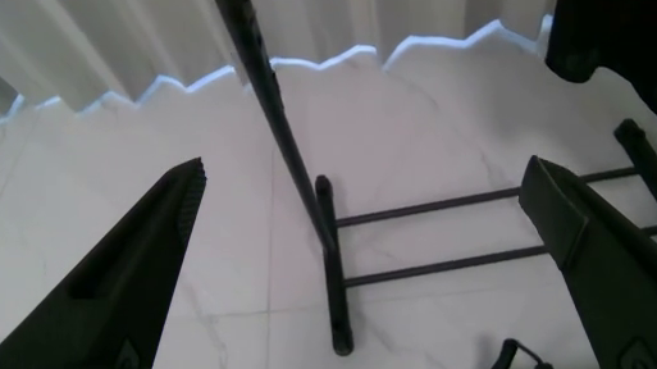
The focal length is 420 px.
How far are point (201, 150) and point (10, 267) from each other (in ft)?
1.764

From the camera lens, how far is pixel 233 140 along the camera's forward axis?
3.687 ft

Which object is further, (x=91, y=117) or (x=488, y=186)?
(x=91, y=117)

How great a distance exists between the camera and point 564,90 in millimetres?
1054

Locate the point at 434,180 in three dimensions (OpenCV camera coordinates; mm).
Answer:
(248, -10, 975)

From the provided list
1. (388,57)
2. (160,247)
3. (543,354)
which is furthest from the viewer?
(388,57)

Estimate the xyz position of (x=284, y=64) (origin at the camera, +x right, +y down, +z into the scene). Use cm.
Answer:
(-13.0, -35.5, 123.1)

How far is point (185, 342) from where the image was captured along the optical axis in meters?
0.856

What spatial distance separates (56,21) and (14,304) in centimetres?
71.8

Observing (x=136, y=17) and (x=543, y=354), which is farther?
(x=136, y=17)

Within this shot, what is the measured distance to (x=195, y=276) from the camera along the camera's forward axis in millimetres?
931

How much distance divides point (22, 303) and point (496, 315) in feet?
3.414

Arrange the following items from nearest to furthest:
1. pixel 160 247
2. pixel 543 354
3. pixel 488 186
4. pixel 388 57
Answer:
pixel 160 247 → pixel 543 354 → pixel 488 186 → pixel 388 57

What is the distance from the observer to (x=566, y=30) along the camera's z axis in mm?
620

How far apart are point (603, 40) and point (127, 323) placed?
0.723 m

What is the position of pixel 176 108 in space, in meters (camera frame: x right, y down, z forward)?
(-0.446, -0.223, 1.212)

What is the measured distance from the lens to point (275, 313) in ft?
2.818

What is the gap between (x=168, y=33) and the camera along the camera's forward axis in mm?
1135

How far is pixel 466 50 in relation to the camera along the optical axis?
1.167 meters

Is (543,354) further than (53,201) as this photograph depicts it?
No

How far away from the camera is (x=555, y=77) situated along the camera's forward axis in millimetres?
1082

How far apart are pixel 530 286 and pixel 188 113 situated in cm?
97.3

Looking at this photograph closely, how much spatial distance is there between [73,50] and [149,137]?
0.329 meters
